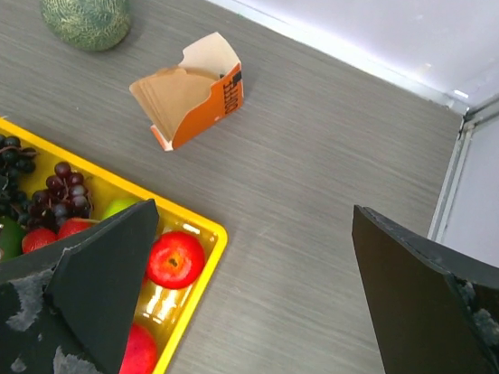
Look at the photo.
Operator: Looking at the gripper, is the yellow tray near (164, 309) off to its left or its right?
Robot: left
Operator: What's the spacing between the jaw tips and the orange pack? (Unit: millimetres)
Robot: 384 mm
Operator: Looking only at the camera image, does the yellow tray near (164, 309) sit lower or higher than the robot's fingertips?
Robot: lower
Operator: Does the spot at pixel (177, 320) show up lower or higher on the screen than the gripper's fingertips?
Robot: lower
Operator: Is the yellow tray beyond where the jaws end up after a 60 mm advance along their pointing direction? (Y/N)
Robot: Y
